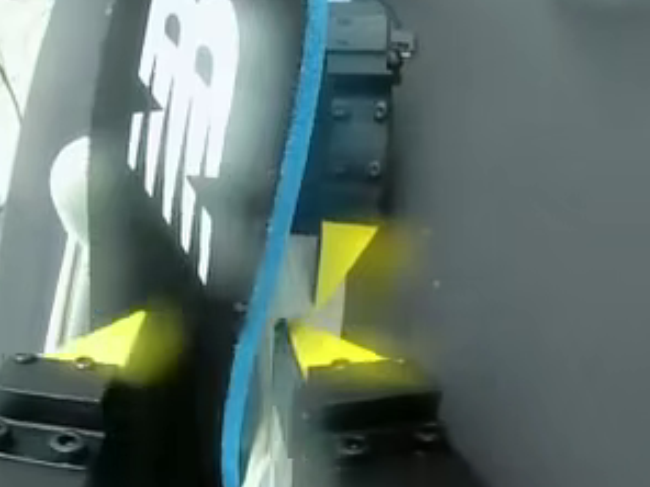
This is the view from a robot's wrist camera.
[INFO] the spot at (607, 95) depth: 185 millimeters.
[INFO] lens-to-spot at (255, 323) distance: 81 millimeters.
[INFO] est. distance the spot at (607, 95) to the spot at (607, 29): 39 millimeters.
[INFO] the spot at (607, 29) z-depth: 189 millimeters.
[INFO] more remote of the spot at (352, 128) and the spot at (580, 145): The spot at (580, 145).
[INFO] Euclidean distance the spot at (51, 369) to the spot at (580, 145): 211 millimeters.
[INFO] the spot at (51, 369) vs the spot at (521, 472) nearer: The spot at (51, 369).
